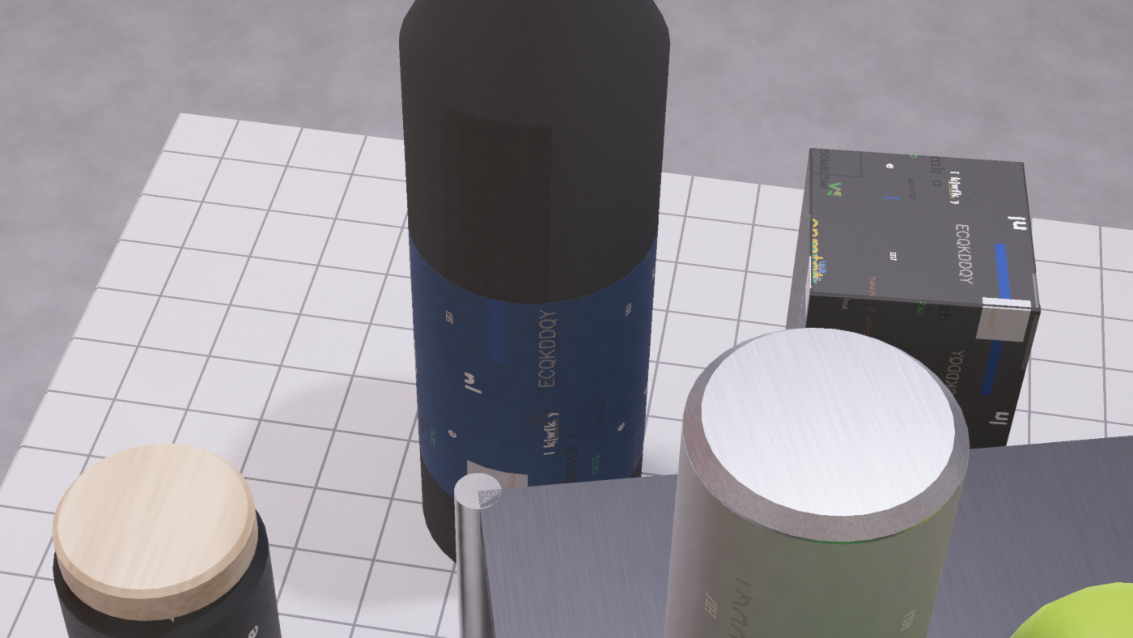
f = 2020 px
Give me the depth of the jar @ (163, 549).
Approximately 61.9 cm.

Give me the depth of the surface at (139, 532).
Approximately 62.4 cm.

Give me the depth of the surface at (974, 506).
Approximately 60.4 cm.

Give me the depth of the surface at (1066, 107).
Approximately 204.7 cm.

